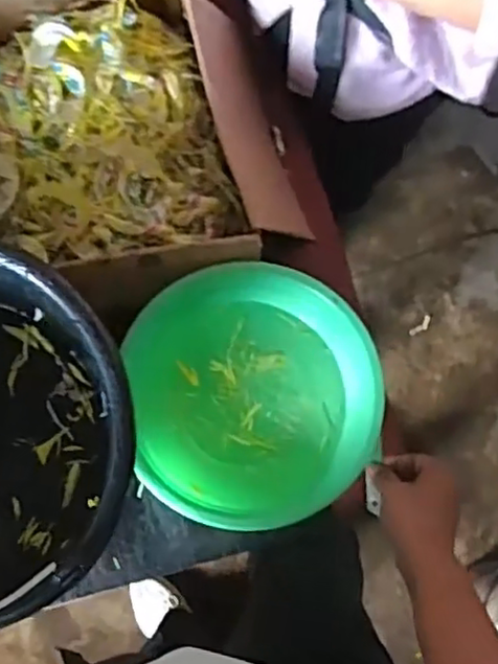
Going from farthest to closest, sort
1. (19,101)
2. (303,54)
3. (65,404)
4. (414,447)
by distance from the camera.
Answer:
(414,447) → (303,54) → (19,101) → (65,404)

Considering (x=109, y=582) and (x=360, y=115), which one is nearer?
(x=109, y=582)

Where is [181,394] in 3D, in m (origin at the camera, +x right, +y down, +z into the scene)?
(-0.065, 0.061, 0.650)

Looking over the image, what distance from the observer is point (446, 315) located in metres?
1.436

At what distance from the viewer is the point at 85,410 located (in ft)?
1.784

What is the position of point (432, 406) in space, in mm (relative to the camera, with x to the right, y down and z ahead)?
(359, 155, 1428)

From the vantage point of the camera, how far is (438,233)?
4.770ft

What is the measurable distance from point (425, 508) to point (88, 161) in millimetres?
415

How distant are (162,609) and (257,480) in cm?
69.6

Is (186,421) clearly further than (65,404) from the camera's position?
Yes

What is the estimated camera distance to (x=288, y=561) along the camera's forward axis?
97.9 centimetres

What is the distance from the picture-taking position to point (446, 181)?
4.844 ft

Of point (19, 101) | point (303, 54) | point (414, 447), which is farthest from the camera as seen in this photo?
point (414, 447)

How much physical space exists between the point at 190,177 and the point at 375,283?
2.693 ft

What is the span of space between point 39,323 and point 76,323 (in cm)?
8.6

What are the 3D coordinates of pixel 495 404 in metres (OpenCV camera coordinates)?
(0.474, 0.149, 1.415)

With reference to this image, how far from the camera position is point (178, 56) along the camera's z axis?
26.96 inches

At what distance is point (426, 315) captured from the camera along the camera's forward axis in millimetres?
1434

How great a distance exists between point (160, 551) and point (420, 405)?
2.915 ft

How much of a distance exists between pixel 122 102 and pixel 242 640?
63.0 centimetres

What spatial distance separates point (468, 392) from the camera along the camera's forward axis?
1.419m

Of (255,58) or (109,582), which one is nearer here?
(109,582)

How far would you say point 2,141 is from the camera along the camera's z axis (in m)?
0.615
